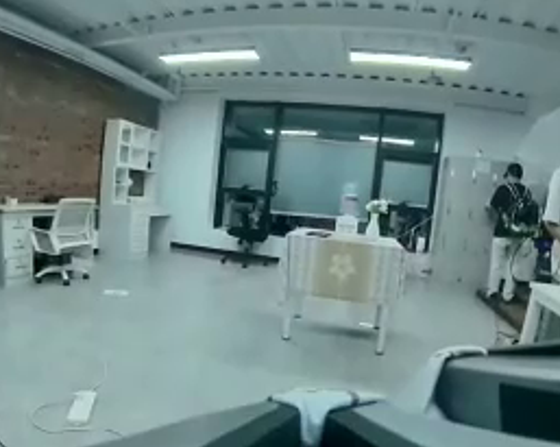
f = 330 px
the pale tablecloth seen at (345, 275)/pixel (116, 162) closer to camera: The pale tablecloth seen at (345, 275)
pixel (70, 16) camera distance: 2.55m
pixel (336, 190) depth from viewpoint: 4.12m
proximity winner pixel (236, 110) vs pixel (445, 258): Pixel (445, 258)
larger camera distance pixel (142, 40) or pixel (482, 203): Pixel (482, 203)
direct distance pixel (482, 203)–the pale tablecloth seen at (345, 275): 2.38m
